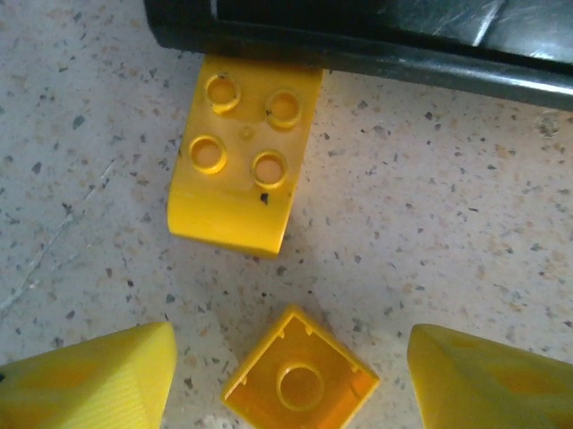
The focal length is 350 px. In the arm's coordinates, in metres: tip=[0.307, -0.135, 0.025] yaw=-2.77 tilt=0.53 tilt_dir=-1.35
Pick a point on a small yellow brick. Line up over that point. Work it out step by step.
Small yellow brick: at (300, 386)
Spot straight below the gripper: (290, 338)
Gap right in the picture ≈ 0.003 m
Gap up in the picture ≈ -0.014 m
Picture right, in the arm's axes = (cos(yaw), sin(yaw)) = (cos(-2.77), sin(-2.77)) = (-0.932, -0.363)
Picture up, in the arm's axes = (-sin(yaw), cos(yaw)) = (0.363, -0.932)
Move = gap right × picture right + gap up × picture up = 0.003 × (-0.932, -0.363) + (-0.014) × (0.363, -0.932) = (-0.008, 0.012) m
New position = tip + move = (0.307, -0.135) + (-0.008, 0.012) = (0.299, -0.123) m
Distance to move = √((-0.008)² + 0.012²) = 0.014 m
Lined up to begin with (within 0.02 m)? 0.014 < 0.02, so yes
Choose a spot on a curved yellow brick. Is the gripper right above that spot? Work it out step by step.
Curved yellow brick: at (240, 170)
Spot straight below the gripper: (290, 338)
Gap right in the picture ≈ -0.013 m
Gap up in the picture ≈ 0.045 m
Picture right, in the arm's axes = (cos(yaw), sin(yaw)) = (cos(-2.77), sin(-2.77)) = (-0.932, -0.363)
Picture up, in the arm's axes = (-sin(yaw), cos(yaw)) = (0.363, -0.932)
Move = gap right × picture right + gap up × picture up = -0.013 × (-0.932, -0.363) + 0.045 × (0.363, -0.932) = (0.028, -0.037) m
New position = tip + move = (0.307, -0.135) + (0.028, -0.037) = (0.335, -0.172) m
Distance to move = √(0.028² + (-0.037)²) = 0.046 m
Lined up (within 0.02 m)? 0.046 ≥ 0.02, so no
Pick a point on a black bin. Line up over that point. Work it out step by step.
Black bin: at (358, 40)
Spot straight below the gripper: (290, 338)
Gap right in the picture ≈ 0.014 m
Gap up in the picture ≈ 0.072 m
Picture right, in the arm's axes = (cos(yaw), sin(yaw)) = (cos(-2.77), sin(-2.77)) = (-0.932, -0.363)
Picture up, in the arm's axes = (-sin(yaw), cos(yaw)) = (0.363, -0.932)
Move = gap right × picture right + gap up × picture up = 0.014 × (-0.932, -0.363) + 0.072 × (0.363, -0.932) = (0.013, -0.072) m
New position = tip + move = (0.307, -0.135) + (0.013, -0.072) = (0.320, -0.207) m
Distance to move = √(0.013² + (-0.072)²) = 0.073 m
Lined up to begin with (within 0.02 m)? 0.073 ≥ 0.02, so no
